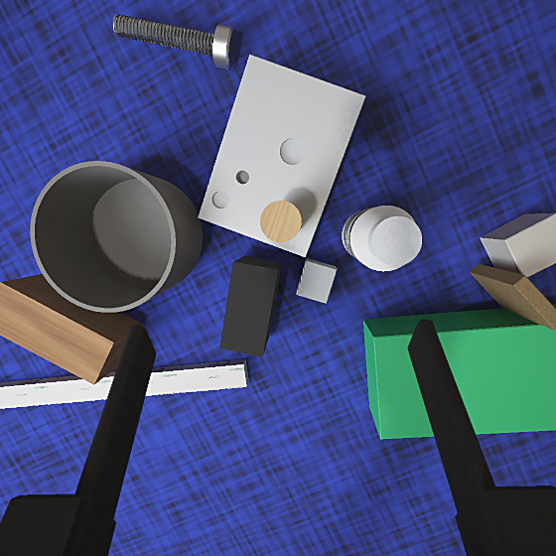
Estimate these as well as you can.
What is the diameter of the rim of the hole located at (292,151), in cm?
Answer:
2
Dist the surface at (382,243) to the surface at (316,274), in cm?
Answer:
10
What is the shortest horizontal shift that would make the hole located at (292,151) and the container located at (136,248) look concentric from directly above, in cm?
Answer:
15
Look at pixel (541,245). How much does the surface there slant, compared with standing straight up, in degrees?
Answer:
90
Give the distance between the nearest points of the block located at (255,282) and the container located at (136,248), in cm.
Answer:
4
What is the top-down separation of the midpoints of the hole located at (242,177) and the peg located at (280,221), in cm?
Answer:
5
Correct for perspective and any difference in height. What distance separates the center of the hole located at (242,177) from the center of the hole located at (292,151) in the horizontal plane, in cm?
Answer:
4
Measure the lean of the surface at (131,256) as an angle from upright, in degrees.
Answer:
90
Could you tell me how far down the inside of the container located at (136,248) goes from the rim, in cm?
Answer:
7
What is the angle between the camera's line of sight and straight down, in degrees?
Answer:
10
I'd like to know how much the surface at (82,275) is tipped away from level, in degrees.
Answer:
89
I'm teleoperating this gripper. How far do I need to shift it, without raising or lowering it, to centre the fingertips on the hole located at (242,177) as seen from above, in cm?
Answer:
8
